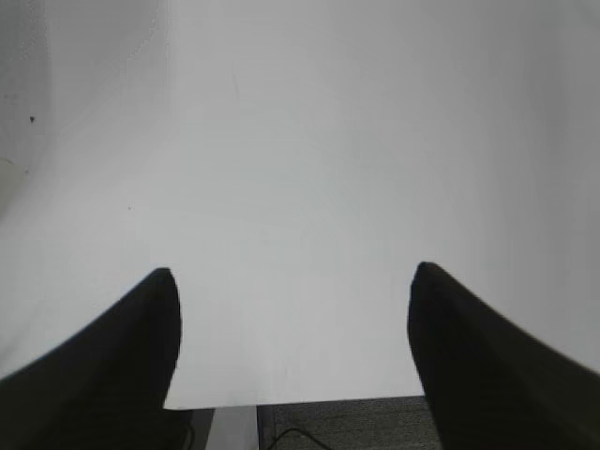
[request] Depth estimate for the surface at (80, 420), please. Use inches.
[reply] 2.7 in.
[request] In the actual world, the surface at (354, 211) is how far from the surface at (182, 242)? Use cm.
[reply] 12.4 cm.
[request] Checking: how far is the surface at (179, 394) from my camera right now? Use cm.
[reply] 33.5 cm.
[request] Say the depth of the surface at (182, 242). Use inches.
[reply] 12.7 in.
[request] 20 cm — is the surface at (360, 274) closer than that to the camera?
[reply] No.
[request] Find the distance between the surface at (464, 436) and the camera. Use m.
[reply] 0.090 m.
